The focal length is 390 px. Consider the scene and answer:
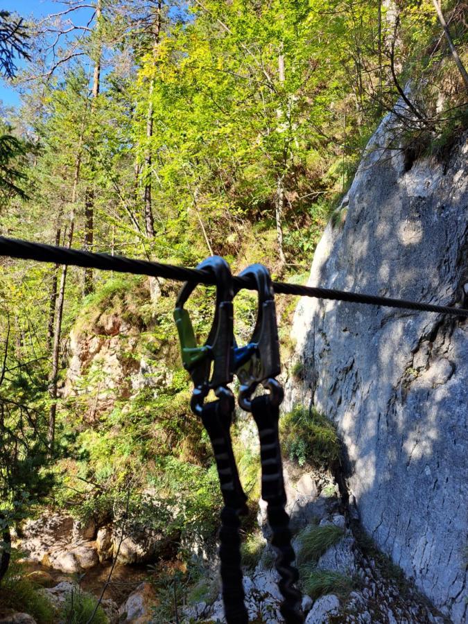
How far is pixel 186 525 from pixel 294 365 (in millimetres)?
3395

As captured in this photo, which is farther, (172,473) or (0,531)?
(172,473)

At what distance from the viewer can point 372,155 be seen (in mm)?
5129

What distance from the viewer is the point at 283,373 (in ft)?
23.8

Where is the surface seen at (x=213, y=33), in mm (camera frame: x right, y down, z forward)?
(-628, -8410, 11695)

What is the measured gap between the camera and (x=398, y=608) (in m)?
3.35

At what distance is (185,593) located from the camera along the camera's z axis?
515 centimetres

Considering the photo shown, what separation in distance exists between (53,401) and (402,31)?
366 inches

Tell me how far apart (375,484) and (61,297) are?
357 inches

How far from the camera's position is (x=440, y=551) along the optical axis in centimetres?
312

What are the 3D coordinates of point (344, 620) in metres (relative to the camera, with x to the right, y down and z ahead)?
(0.97, 2.68, 3.37)

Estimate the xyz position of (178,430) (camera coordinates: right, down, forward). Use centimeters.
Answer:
(-125, 268, 873)

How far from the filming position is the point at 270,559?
4.90m

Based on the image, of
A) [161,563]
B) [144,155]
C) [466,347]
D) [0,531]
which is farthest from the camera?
[144,155]

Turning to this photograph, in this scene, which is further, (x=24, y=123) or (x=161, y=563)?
(x=24, y=123)

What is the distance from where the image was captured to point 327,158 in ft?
29.6

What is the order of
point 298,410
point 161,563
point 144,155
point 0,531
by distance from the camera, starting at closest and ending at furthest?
point 0,531 → point 298,410 → point 161,563 → point 144,155

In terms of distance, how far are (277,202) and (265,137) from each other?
4.90 feet

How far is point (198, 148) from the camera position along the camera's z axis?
892 centimetres

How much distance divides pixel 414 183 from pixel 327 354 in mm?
2593

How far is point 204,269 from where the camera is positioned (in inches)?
40.7

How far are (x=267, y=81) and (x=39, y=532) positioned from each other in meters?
10.9

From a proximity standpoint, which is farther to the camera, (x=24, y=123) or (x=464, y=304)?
(x=24, y=123)
